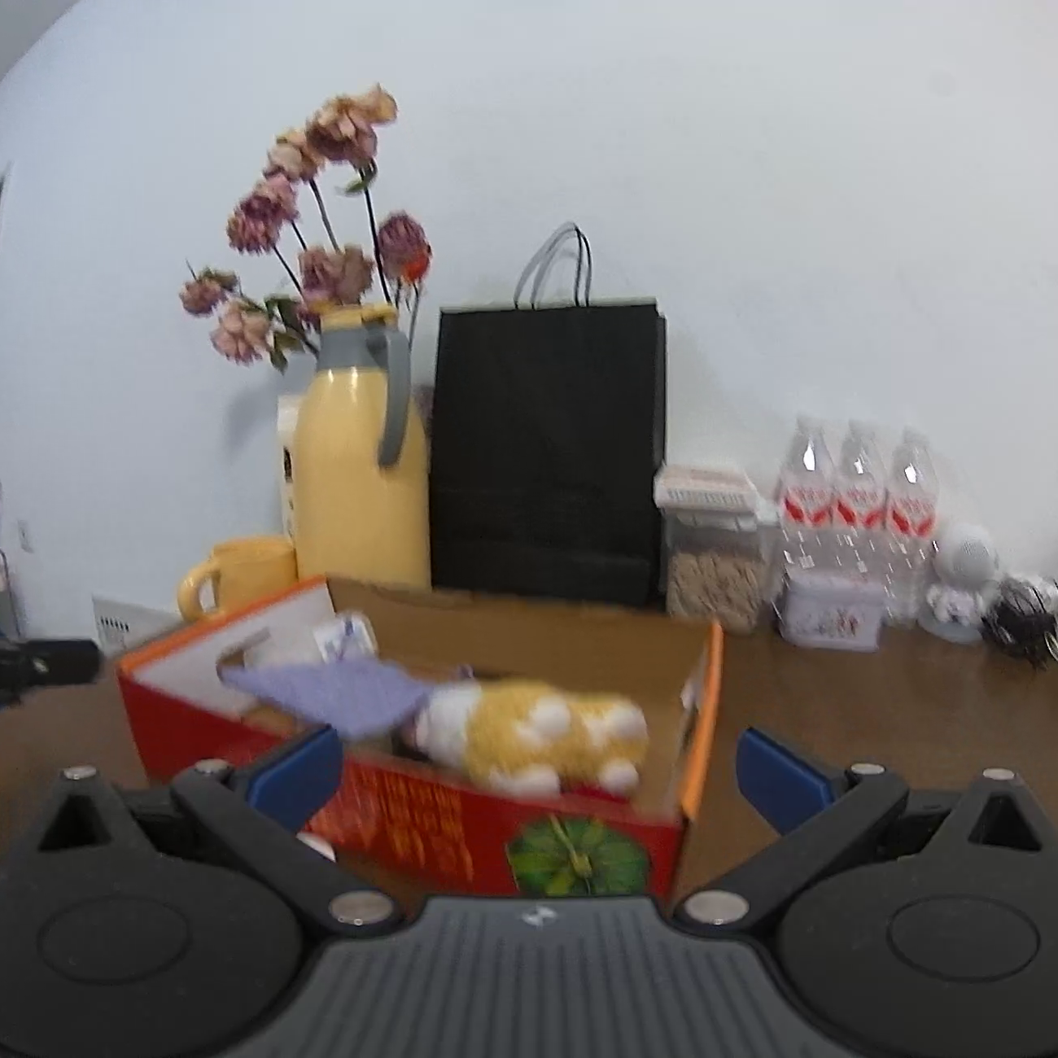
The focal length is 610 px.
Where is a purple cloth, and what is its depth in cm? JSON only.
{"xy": [360, 696], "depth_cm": 31.5}
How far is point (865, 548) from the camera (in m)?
0.594
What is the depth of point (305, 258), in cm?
52.8
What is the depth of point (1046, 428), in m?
0.526
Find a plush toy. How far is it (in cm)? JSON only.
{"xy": [519, 736], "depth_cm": 27.2}
